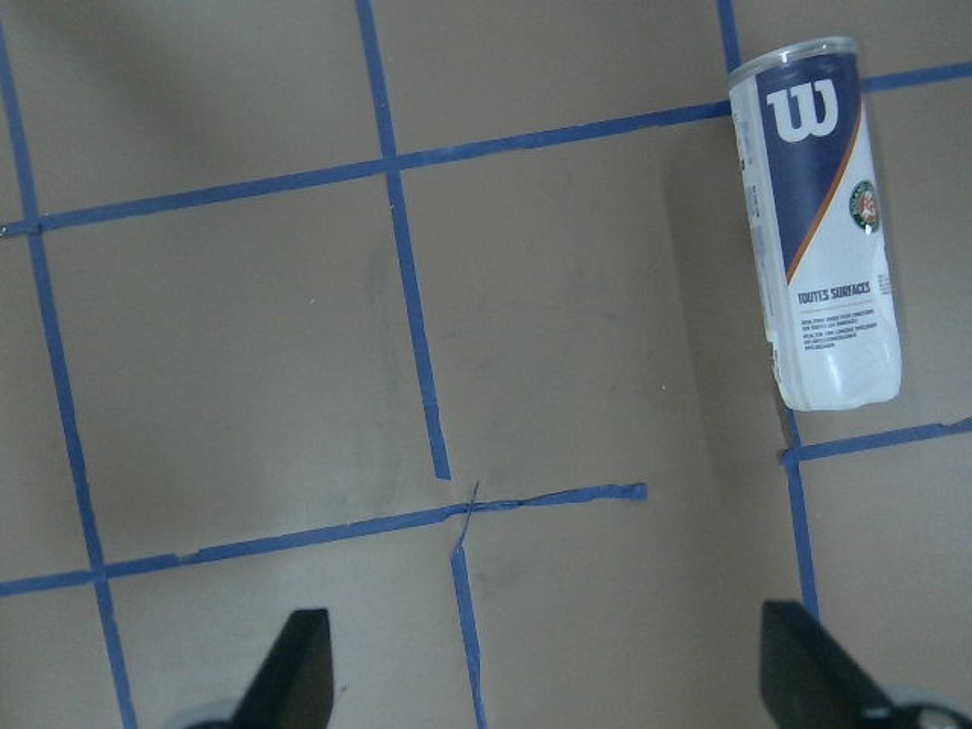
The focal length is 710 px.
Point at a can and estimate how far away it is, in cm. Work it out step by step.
Position in the image: (813, 228)
Edge pixels: (789, 46), (845, 411)
Size in the image = √((845 - 789)² + (411 - 46)²) = 369 px
Physical size ≈ 21.7 cm
Distance from the camera = focal length · physical size / size in the image = 710 · 21.7 / 369 = 41.8 cm
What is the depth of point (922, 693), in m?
0.50
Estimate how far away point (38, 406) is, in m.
0.48
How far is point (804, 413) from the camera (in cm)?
49.0
